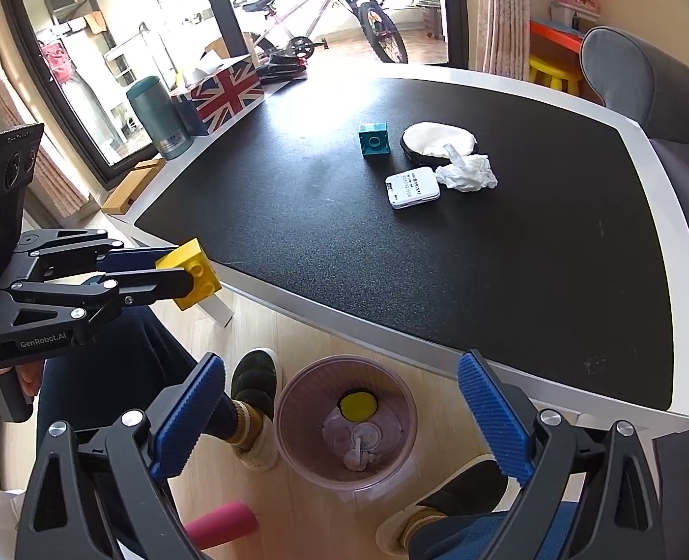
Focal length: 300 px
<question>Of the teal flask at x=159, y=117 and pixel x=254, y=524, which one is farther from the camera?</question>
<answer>Pixel x=254, y=524</answer>
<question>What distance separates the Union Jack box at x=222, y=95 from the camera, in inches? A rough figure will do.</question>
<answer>17 in</answer>
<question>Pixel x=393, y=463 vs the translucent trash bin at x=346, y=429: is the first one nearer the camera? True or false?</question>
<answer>True</answer>
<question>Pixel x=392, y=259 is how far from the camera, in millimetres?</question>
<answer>240 mm</answer>
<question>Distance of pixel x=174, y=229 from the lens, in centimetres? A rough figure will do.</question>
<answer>32 cm</answer>
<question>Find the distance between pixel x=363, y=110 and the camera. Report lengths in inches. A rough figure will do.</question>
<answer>15 in</answer>
